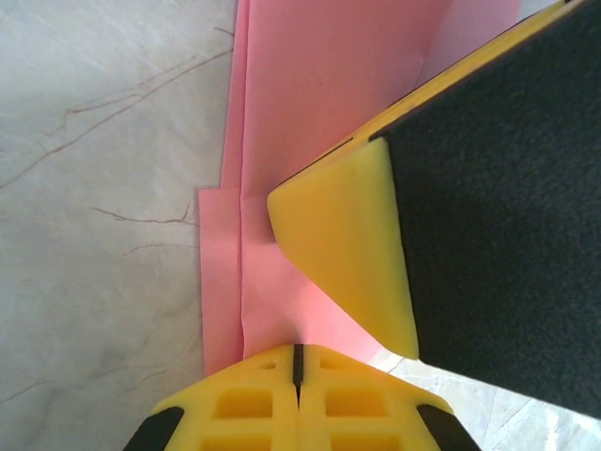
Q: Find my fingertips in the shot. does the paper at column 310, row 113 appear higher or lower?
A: Higher
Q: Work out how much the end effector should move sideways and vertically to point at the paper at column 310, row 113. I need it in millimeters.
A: Right 3 mm, then up 58 mm
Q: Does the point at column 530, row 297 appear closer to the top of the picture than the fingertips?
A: Yes
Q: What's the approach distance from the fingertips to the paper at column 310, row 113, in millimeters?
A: Around 21 mm
